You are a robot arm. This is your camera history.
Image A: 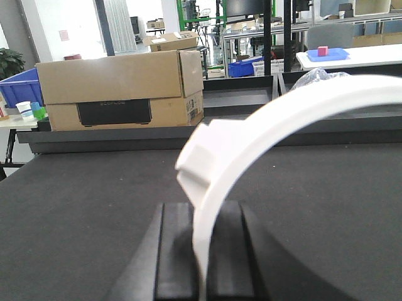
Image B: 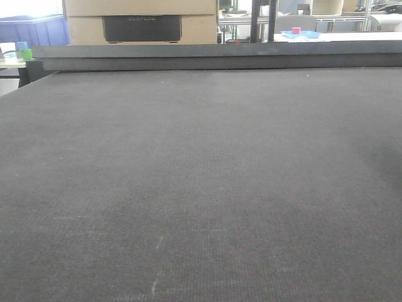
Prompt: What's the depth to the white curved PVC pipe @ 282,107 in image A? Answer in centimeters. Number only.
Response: 9

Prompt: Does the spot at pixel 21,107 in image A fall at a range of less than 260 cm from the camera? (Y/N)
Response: Y

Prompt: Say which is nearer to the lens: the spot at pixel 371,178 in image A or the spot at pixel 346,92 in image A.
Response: spot at pixel 346,92 in image A

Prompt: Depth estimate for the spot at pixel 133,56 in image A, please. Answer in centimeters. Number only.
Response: 89

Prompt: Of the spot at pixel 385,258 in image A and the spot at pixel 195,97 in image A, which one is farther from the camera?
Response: spot at pixel 195,97 in image A

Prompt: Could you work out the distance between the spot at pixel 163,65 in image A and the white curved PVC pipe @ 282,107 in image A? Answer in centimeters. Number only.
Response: 84

